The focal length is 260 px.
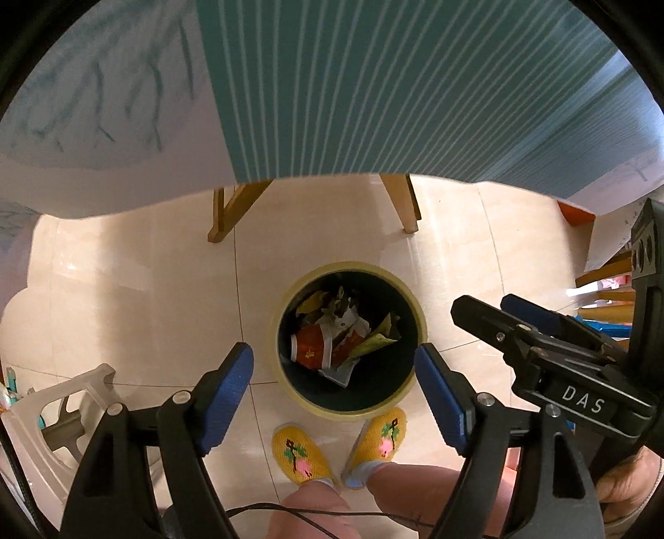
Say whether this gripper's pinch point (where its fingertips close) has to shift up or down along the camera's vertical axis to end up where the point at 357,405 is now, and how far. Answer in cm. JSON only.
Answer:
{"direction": "down", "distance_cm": 15.7}

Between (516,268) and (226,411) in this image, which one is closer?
(226,411)

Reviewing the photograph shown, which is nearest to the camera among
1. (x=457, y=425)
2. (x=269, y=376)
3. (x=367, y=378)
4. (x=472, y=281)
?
(x=457, y=425)

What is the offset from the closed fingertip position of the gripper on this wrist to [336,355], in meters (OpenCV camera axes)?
(0.012, 0.104, 0.328)

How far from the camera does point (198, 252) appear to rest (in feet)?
1.829

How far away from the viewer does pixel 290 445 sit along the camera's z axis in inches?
18.74

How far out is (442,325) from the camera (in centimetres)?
61.1

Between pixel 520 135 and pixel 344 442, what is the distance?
64.8cm

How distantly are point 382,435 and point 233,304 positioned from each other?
46.0 cm

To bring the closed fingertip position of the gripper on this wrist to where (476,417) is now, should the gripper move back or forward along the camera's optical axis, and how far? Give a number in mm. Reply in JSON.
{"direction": "back", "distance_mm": 65}

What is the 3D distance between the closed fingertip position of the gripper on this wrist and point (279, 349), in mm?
244

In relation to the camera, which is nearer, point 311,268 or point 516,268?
point 311,268

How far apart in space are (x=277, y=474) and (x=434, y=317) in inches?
22.46

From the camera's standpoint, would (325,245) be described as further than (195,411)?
Yes

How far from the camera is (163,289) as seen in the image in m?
0.527

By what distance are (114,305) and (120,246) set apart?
0.162m

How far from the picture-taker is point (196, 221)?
56.8 cm

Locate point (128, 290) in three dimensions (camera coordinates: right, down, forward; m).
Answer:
(-0.522, 0.025, 0.507)

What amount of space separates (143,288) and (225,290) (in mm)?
231

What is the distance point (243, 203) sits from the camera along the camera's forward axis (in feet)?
1.232

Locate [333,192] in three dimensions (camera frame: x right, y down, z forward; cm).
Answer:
(1.0, -22.7, 63.0)

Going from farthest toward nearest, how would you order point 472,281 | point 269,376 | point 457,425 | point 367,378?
point 472,281
point 269,376
point 367,378
point 457,425

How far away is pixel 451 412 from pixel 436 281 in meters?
0.608

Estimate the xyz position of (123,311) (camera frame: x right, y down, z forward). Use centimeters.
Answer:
(-53.1, 8.0, 49.5)

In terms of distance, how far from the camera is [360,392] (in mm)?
409

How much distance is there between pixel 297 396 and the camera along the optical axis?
1.051 feet

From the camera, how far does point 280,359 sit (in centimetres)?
34.0
